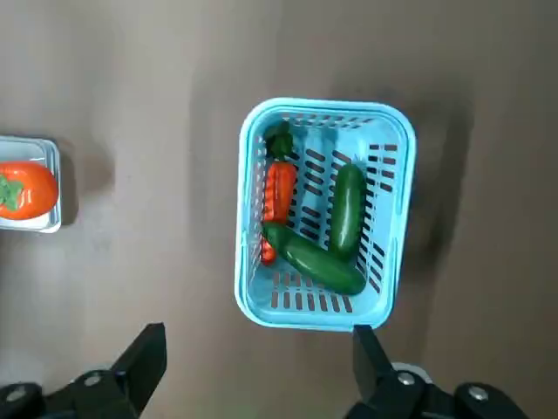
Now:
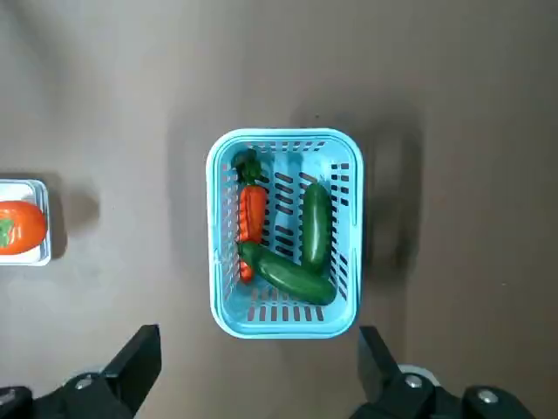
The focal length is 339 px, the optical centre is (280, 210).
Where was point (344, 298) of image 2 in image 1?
[377, 290]
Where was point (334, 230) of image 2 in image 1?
[367, 216]
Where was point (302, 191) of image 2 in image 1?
[335, 171]
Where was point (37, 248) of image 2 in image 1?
[48, 214]
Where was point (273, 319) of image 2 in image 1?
[298, 308]
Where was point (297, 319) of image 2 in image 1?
[324, 309]
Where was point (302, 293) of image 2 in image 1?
[330, 281]
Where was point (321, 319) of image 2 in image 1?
[349, 311]
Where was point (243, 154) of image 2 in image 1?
[276, 126]
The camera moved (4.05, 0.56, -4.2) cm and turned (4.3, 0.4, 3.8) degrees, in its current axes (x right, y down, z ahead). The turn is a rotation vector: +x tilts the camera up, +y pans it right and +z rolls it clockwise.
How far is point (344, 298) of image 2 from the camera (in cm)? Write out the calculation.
Same point in image 1: (377, 290)
Lens distortion: small
Corrected for the turn = (377, 290) rotated by (-4.3, -0.4, -3.8) degrees = (382, 310)
Parallax in x = 382 - 344 = 38 px
Pixels from centre = 382 - 280 = 102 px
Depth = (focal length * move right - pixels from centre * move ahead) / parallax = (339 * 4.05 - 102 * (-4.2)) / 38 = (1372.95 - (-428.4)) / 38 = 1801.35 / 38 = 47.4 cm
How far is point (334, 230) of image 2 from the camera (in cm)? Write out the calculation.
Same point in image 1: (367, 216)
Lens distortion: small
Corrected for the turn = (367, 216) rotated by (-4.3, -0.4, -3.8) degrees = (366, 236)
Parallax in x = 366 - 334 = 32 px
Pixels from centre = 366 - 280 = 86 px
Depth = (focal length * move right - pixels from centre * move ahead) / parallax = (339 * 4.05 - 86 * (-4.2)) / 32 = (1372.95 - (-361.2)) / 32 = 1734.15 / 32 = 54.2 cm
